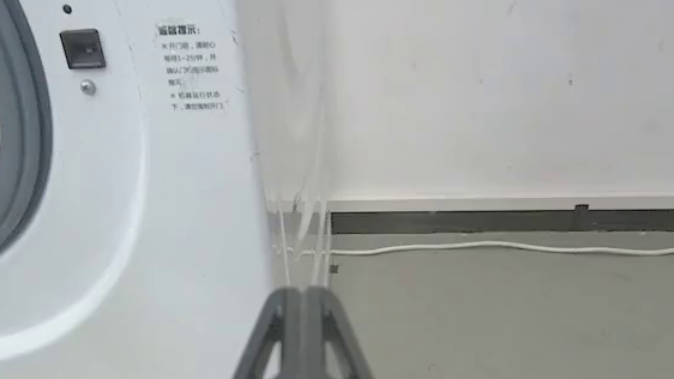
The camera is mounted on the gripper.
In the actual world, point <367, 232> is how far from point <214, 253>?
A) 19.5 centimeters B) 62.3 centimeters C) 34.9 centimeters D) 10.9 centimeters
B)
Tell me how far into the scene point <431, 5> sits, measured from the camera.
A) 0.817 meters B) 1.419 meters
A)
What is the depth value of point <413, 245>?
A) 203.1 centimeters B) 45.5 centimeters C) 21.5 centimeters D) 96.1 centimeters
D)
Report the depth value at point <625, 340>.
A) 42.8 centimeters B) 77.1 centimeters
B)
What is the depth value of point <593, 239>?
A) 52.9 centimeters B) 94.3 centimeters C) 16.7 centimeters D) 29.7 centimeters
B)
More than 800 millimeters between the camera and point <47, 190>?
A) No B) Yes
A)
